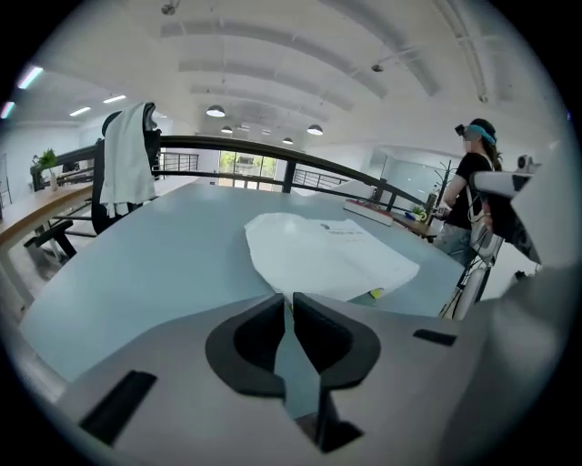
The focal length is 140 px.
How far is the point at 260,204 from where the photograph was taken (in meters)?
0.511

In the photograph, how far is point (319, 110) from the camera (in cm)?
420.3

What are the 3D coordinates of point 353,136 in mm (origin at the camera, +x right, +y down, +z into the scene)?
(2222, -3301, 4039)

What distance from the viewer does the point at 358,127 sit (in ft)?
12.416

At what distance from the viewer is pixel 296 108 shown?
4.259m

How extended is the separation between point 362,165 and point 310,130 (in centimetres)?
208.5

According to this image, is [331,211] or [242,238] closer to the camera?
[242,238]

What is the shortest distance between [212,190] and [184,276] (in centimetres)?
52.6

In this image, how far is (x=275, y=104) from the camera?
4.087 m

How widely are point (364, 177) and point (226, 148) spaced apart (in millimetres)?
1164

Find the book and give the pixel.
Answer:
(327, 256)

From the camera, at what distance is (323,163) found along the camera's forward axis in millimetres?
969

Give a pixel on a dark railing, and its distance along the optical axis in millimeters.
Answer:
(274, 150), 824 millimeters

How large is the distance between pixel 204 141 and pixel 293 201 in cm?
65.4

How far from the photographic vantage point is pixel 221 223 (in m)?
0.305

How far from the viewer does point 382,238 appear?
456mm

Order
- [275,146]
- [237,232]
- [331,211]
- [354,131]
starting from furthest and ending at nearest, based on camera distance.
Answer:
[354,131]
[275,146]
[331,211]
[237,232]

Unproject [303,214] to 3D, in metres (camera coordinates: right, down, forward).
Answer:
(0.049, -0.057, 0.508)

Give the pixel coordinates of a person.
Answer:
[473, 196]

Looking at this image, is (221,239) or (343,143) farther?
(343,143)
